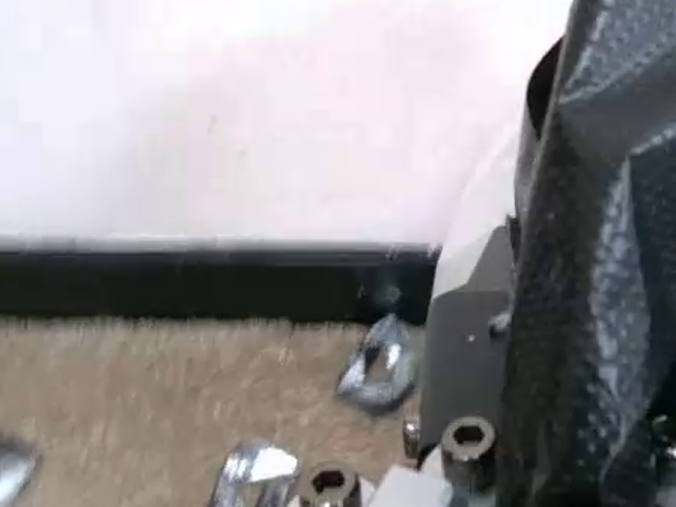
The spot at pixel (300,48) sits 454 millimeters from the camera.
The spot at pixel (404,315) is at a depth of 562 millimeters.
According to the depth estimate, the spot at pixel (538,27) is 434 millimeters from the camera.
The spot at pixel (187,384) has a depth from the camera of 546 millimeters.
